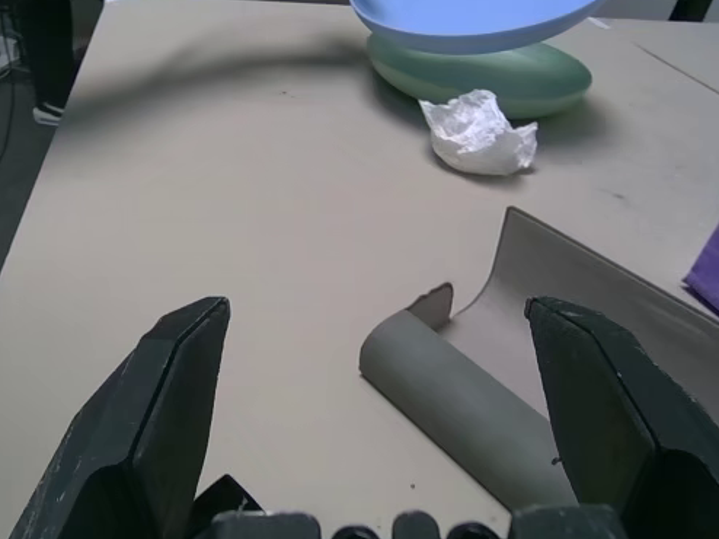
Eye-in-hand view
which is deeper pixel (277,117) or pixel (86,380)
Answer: pixel (277,117)
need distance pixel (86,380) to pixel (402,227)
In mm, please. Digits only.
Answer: 185
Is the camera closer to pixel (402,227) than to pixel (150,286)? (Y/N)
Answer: N.
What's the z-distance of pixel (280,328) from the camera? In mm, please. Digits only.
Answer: 253
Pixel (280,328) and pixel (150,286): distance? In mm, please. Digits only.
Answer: 65
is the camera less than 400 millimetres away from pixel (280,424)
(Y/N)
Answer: Y.
